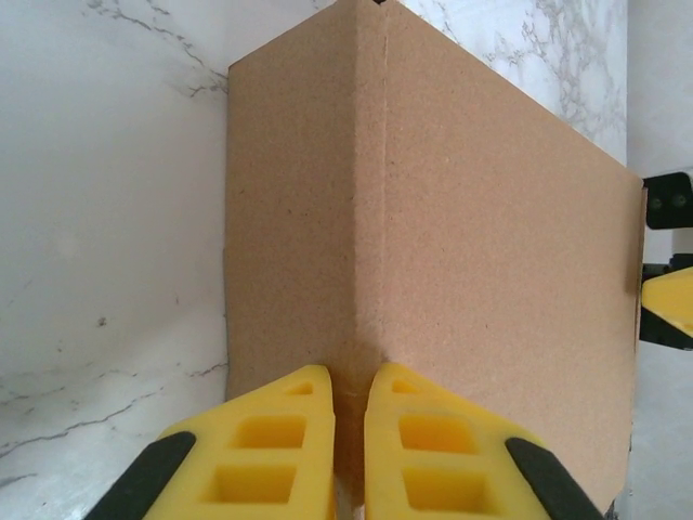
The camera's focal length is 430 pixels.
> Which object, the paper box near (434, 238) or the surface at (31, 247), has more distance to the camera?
paper box near (434, 238)
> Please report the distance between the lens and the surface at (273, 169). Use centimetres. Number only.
10.1
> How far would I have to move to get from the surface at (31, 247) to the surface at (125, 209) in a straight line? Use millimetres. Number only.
20
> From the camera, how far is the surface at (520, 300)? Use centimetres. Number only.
14.5
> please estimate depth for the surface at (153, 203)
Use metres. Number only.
0.102
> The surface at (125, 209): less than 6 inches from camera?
Yes
